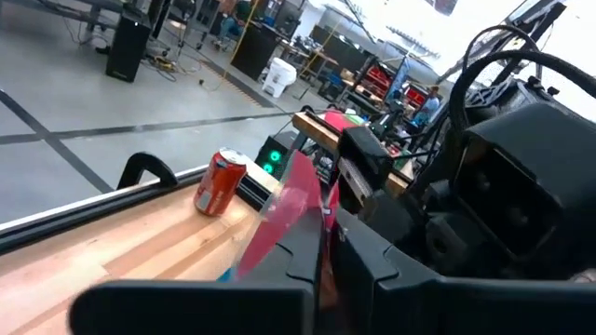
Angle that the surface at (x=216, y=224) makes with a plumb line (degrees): 90 deg
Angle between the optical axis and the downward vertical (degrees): 68 deg
